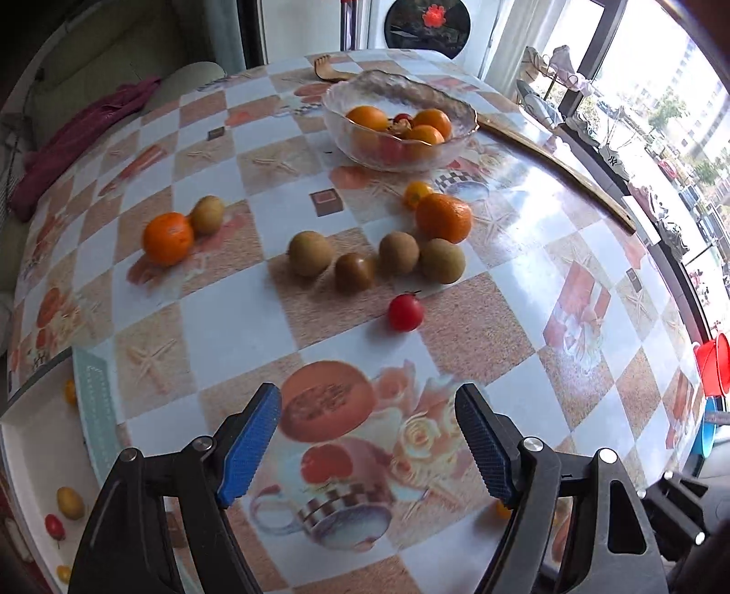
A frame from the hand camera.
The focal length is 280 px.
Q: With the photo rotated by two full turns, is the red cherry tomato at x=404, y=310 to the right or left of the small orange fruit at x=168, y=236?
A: Right
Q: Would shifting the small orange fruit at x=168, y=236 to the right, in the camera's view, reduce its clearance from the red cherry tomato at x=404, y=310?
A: Yes
